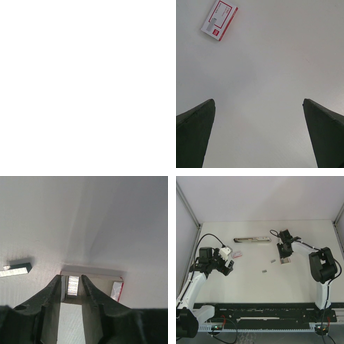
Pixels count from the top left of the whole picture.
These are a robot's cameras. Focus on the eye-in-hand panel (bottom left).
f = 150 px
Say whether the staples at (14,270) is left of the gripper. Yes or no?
yes
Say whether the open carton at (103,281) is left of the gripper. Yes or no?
no
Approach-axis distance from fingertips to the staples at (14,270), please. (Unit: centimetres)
Roughly 1.3 cm.
